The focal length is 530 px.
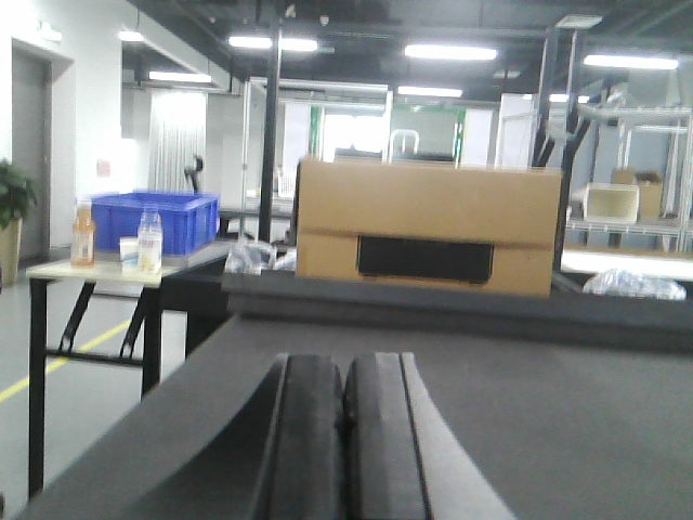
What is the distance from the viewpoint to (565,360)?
33.34 inches

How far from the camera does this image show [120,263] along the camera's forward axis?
5.150 feet

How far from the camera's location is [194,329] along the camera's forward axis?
4.814 feet

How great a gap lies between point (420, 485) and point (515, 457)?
523 millimetres

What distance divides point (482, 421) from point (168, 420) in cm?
34.7

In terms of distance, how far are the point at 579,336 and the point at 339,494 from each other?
959 mm

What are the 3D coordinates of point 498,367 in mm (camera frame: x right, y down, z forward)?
(240, 190, 793)

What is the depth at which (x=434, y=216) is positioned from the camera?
37.35 inches

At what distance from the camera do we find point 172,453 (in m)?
0.513

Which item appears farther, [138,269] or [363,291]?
[138,269]

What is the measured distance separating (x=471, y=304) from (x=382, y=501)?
2.936 ft

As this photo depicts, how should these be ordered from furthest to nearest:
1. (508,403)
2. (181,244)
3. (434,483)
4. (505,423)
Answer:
1. (181,244)
2. (508,403)
3. (505,423)
4. (434,483)

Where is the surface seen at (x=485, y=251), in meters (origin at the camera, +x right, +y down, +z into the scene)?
(0.269, 0.024, 0.960)

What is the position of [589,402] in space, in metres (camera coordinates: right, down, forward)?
(0.321, 0.207, 0.685)

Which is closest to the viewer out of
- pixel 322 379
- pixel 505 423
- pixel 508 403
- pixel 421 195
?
pixel 322 379

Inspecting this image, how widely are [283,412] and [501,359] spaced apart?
0.798 meters

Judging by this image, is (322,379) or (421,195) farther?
(421,195)

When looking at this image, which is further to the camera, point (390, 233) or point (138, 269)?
point (138, 269)

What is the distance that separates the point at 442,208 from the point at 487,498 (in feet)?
2.925

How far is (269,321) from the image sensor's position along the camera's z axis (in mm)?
975

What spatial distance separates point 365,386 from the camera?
3.99 inches

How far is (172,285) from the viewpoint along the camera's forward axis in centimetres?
139.3

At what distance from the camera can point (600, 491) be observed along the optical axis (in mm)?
487
